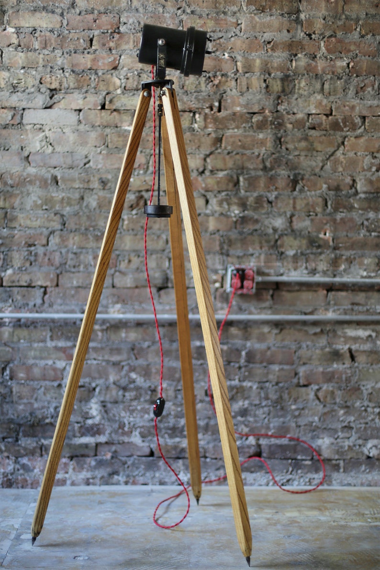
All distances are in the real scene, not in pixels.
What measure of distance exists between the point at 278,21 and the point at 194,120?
50cm

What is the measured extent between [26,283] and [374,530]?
1586mm

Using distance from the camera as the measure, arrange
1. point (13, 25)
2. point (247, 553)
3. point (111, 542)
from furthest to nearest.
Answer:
point (13, 25)
point (111, 542)
point (247, 553)

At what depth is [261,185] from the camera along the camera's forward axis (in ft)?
5.98

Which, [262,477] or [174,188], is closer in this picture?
[174,188]

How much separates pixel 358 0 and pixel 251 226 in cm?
98

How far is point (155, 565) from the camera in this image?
1.36 meters

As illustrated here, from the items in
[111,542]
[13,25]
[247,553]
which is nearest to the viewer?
[247,553]

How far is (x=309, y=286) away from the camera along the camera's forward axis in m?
1.85

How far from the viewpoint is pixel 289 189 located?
183cm

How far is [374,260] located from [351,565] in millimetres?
1099

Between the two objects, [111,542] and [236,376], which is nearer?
[111,542]

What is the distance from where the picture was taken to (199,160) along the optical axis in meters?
1.81

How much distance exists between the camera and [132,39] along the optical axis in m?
1.76

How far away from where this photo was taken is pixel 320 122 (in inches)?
71.5

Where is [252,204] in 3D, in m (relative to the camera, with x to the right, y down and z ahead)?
(0.25, -0.33, 1.83)

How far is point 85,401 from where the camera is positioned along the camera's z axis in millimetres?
1848

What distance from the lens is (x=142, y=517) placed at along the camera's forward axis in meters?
1.62

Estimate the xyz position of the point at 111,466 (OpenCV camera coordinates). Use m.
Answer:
(-0.32, 0.75, 1.85)

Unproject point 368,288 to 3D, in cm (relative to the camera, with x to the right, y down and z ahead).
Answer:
(73, 1, 185)

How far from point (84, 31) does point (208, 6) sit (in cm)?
50

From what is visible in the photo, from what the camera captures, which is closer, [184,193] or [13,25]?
[184,193]

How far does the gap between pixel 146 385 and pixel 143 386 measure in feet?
0.04
